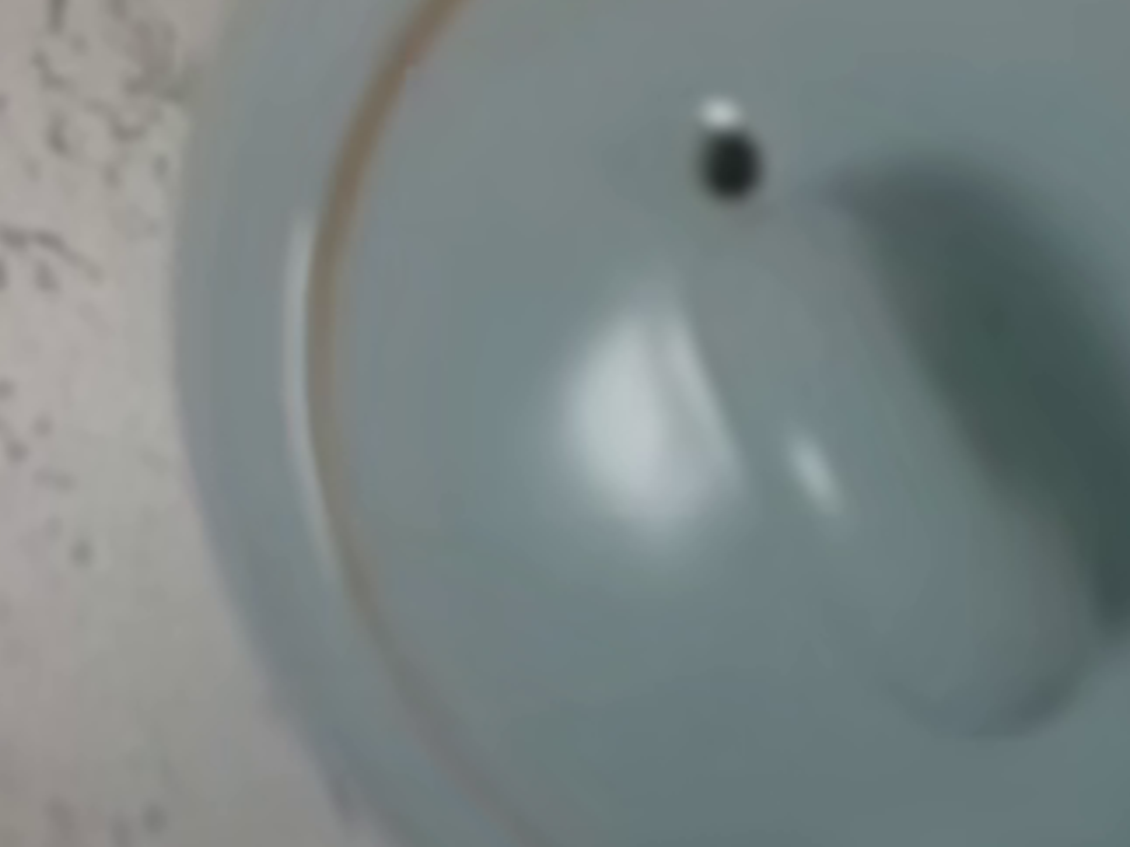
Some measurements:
What is the maximum extent of the handle at x=967, y=600? Tell me briefly.
The estimate for the length of the handle at x=967, y=600 is 0.021 metres.
